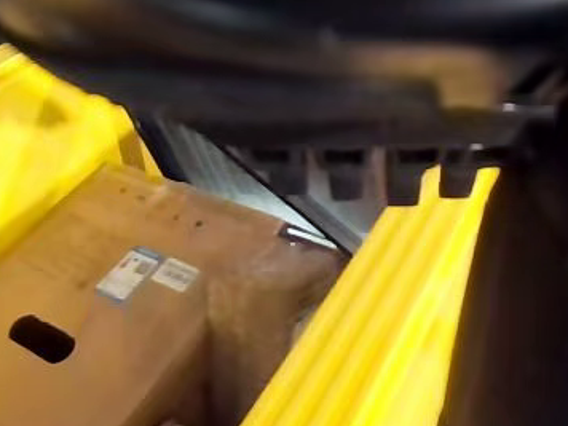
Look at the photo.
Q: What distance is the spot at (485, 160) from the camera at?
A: 7.6 cm
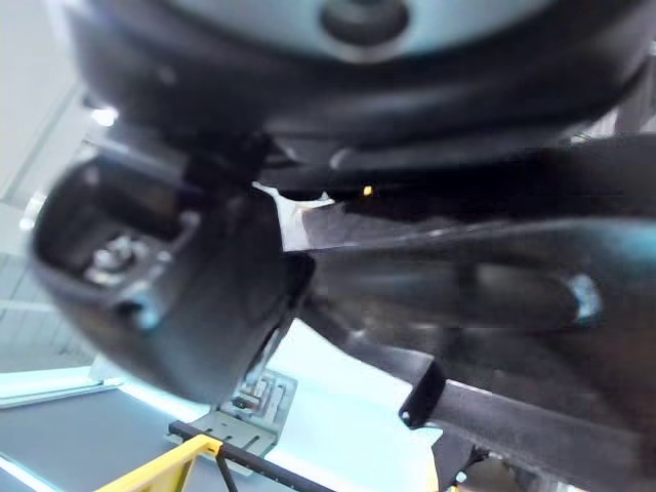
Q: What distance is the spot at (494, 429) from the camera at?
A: 8.5 cm
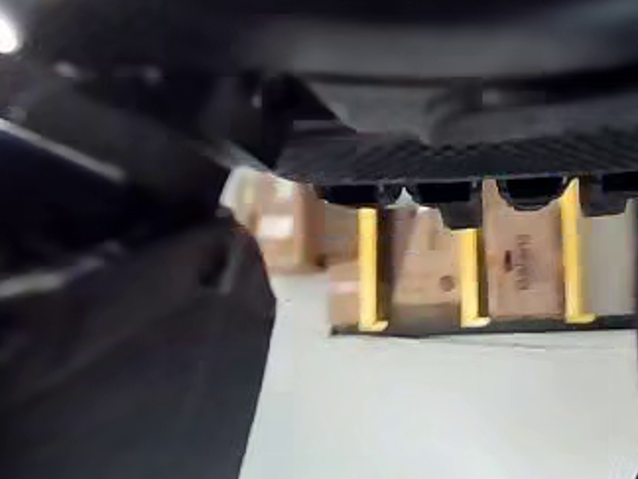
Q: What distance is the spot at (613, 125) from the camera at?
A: 6.2 cm
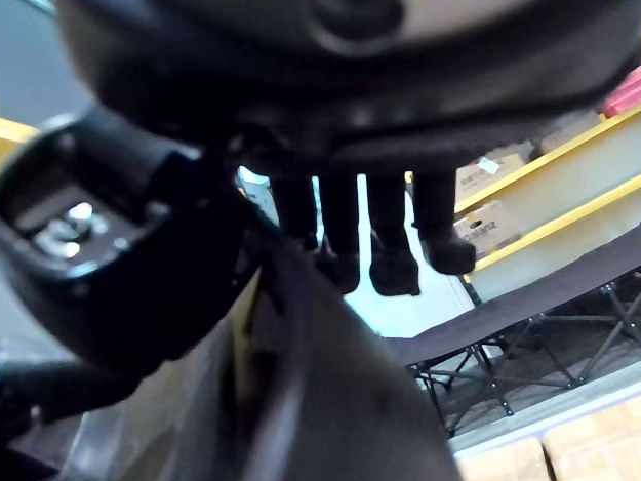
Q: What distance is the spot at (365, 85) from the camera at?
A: 5.1 cm
